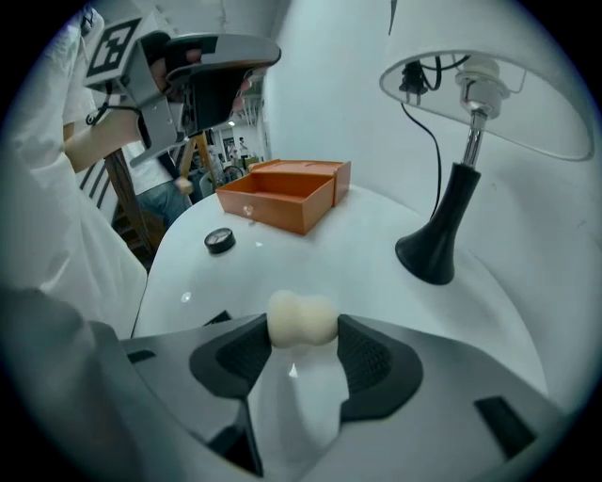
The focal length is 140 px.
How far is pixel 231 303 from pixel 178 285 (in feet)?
0.325

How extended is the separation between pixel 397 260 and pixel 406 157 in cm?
26.7

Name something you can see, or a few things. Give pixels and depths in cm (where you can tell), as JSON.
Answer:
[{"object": "open orange box", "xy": [283, 200], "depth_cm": 20.4}, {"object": "lamp", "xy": [442, 231]}, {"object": "cream sponge", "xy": [301, 319], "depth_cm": 9.7}, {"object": "black compact", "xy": [218, 240], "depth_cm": 20.1}]

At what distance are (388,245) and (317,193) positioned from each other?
13.8cm

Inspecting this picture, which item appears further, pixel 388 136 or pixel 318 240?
pixel 388 136

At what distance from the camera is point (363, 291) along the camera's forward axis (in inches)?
5.78

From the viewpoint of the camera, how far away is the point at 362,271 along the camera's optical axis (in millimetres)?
168

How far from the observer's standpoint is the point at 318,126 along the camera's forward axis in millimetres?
609

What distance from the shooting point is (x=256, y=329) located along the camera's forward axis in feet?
0.273

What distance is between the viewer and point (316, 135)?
66.0 cm

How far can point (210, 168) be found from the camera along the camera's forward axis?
2.256m

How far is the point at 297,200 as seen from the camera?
32.4cm

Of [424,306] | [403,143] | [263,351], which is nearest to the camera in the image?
[263,351]

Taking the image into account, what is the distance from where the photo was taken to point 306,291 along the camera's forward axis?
0.501ft

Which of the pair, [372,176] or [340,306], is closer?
[340,306]

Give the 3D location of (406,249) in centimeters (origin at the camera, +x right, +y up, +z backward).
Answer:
(14.4, -0.8, -17.2)

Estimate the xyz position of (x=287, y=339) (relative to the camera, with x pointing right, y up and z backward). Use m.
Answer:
(-0.012, -0.071, -0.094)

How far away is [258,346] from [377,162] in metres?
0.480
